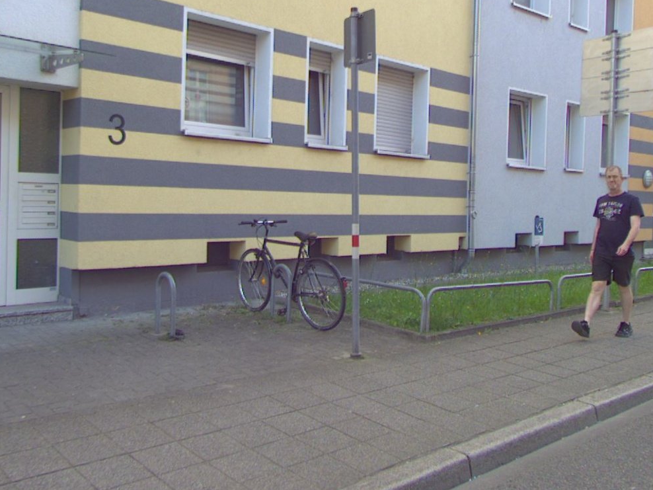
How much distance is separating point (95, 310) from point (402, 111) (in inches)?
223

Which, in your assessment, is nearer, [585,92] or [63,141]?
[63,141]

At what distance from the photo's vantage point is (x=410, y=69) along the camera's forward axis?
10293 mm

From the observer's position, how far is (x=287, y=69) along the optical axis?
8104mm

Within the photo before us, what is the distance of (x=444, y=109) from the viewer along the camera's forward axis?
10.5m

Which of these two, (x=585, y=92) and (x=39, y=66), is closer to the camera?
(x=39, y=66)

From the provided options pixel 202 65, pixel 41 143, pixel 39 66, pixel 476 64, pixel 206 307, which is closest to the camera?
pixel 39 66

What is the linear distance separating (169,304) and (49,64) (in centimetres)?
278

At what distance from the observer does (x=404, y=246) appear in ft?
33.7

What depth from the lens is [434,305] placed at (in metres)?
7.41

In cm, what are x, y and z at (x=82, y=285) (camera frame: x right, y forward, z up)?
(-249, 660, -40)

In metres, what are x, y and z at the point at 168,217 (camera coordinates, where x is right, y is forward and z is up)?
(-1.73, 7.08, 0.29)

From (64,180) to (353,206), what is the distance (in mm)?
4000

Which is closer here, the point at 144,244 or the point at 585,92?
the point at 144,244

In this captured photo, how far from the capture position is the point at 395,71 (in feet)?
33.0

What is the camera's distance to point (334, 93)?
9.08m

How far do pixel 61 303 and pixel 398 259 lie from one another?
5272mm

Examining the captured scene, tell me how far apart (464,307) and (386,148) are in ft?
9.47

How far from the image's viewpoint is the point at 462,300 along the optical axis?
7777 millimetres

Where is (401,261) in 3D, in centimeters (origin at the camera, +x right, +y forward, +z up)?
(114, 1024, -24)

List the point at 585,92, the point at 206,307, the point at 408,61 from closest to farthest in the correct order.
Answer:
the point at 206,307
the point at 585,92
the point at 408,61

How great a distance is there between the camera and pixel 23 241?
6.42 m

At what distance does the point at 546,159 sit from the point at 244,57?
6.96m
